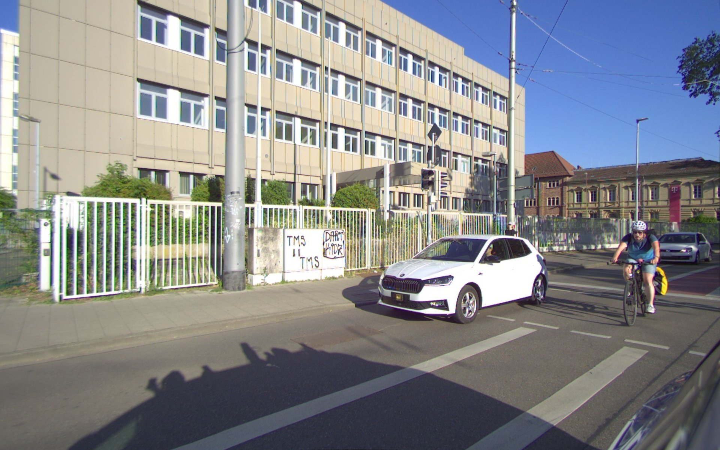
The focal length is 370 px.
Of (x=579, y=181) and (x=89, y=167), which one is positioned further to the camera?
(x=579, y=181)

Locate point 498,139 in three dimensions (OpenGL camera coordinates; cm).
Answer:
(2024, 1109, -5262)

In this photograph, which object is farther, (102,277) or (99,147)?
(99,147)

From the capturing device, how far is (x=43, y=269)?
25.7 ft

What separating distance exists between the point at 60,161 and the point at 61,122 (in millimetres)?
2059

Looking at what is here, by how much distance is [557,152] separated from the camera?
8000 centimetres

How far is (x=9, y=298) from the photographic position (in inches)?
280

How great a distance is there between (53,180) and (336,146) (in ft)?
66.4

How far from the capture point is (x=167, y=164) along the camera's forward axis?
78.1 ft

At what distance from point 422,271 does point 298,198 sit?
24732mm

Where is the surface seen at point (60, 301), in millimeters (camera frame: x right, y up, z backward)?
(-5599, -1472, -7062)

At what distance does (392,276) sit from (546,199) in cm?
8002

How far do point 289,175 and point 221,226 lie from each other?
21.2m

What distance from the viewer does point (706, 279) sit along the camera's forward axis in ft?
35.6

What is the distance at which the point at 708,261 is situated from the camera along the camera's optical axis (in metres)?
17.2

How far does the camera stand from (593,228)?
75.7 feet

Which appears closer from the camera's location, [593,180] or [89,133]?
[89,133]

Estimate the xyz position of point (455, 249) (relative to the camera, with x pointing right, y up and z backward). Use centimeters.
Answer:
(223, -62, -823)

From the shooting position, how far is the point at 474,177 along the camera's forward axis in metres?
47.3

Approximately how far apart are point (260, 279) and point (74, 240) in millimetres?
3775

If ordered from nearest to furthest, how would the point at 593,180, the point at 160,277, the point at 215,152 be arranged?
the point at 160,277 < the point at 215,152 < the point at 593,180

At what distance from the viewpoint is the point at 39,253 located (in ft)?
25.9

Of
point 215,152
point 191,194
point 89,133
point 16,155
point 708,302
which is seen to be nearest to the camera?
point 708,302
